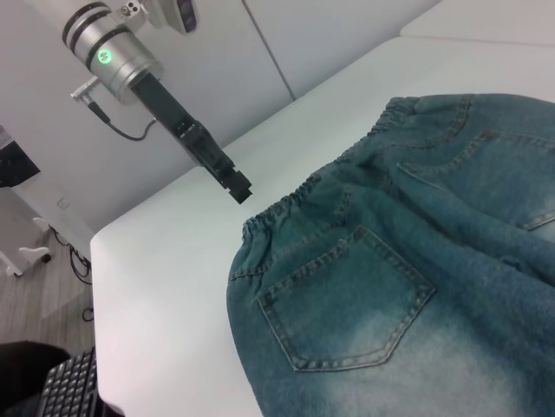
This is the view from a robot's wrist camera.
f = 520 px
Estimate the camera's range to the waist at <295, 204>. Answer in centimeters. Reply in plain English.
Measured from the camera, the waist at <295, 204> is 57.4 centimeters away.

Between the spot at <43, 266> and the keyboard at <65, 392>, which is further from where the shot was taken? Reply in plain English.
Of the keyboard at <65, 392> and the spot at <43, 266>, the more distant from the viewpoint is the spot at <43, 266>.

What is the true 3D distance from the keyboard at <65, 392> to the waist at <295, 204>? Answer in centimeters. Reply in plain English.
The distance of the keyboard at <65, 392> from the waist at <295, 204> is about 30.4 centimeters.

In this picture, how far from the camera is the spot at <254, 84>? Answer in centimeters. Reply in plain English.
The depth of the spot at <254, 84> is 83.9 centimeters.

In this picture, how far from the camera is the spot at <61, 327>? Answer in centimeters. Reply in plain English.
The spot at <61, 327> has a depth from the camera of 246.0 centimeters.

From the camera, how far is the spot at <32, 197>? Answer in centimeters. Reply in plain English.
From where the picture was taken, the spot at <32, 197> is about 180.9 centimeters away.

